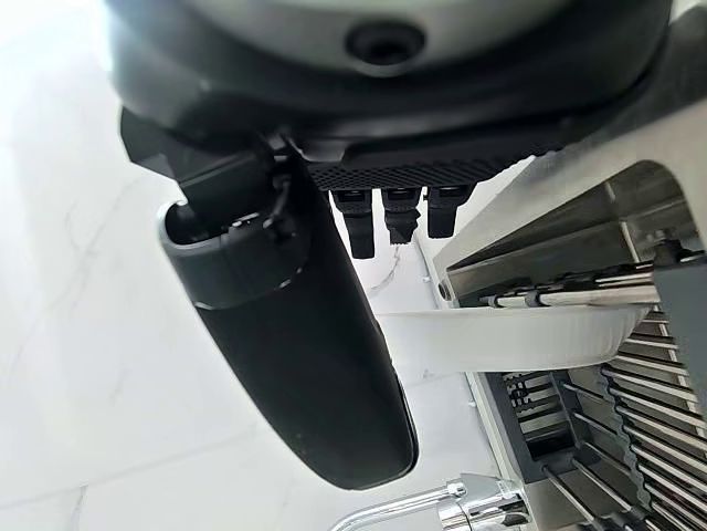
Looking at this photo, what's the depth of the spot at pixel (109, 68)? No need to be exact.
46 mm

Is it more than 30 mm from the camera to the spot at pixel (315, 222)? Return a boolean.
true

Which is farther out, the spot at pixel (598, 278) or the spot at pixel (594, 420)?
the spot at pixel (594, 420)

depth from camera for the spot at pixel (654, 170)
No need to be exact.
88 mm

